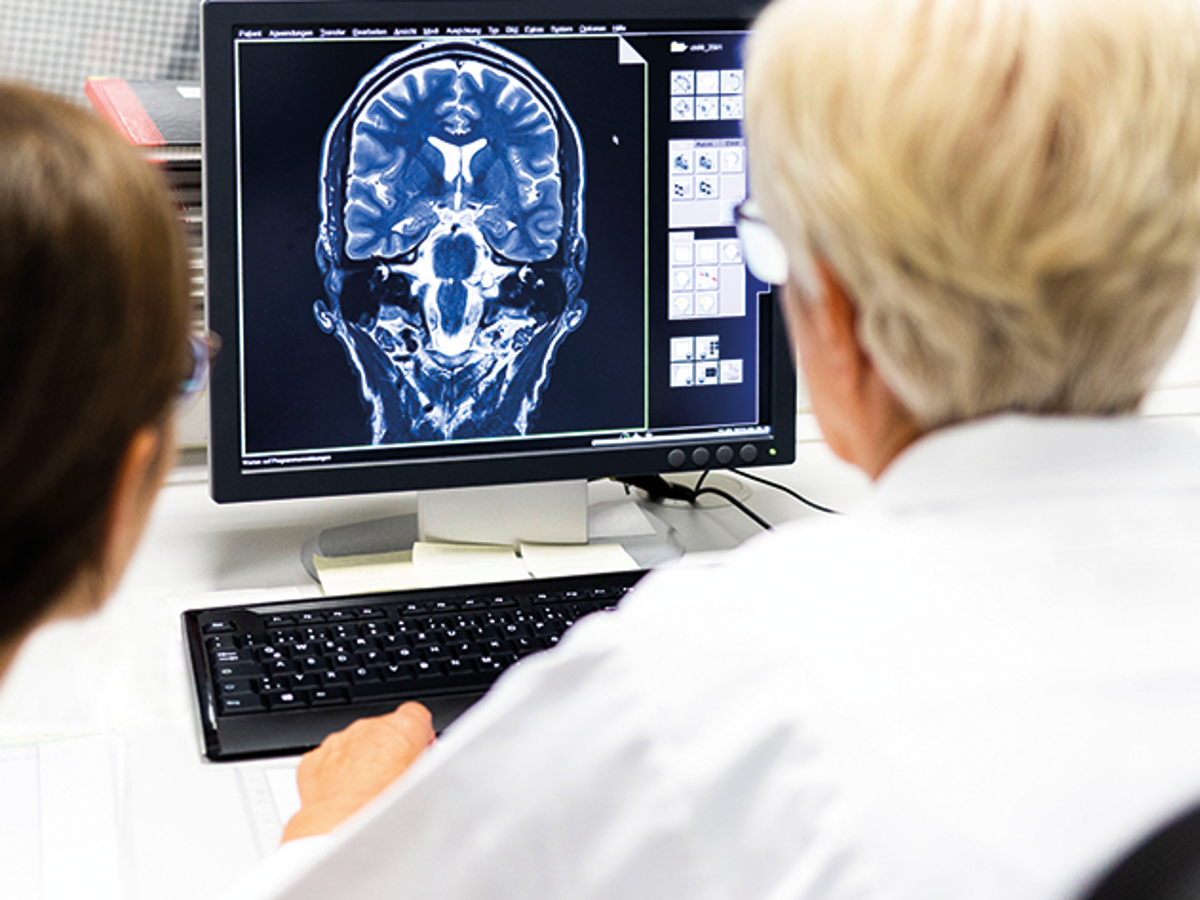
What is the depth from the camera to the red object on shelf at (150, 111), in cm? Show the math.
Opposite edges: (86, 97), (202, 100)
True size across the view ≈ 11.2 cm
Size in pixels = √((202 − 86)² + (100 − 97)²) = 116 px
Focal length ≈ 1660 px
Depth = focal length × true size / size in pixels = 1660 × 11.2 / 116 = 160.3 cm
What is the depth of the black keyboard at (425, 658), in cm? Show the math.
Opposite edges: (181, 615), (646, 571)
True size across the view ≈ 36.0 cm
Size in pixels = √((646 − 181)² + (615 − 571)²) = 467 px
Depth = focal length × true size / size in pixels = 1660 × 36.0 / 467 = 128.0 cm
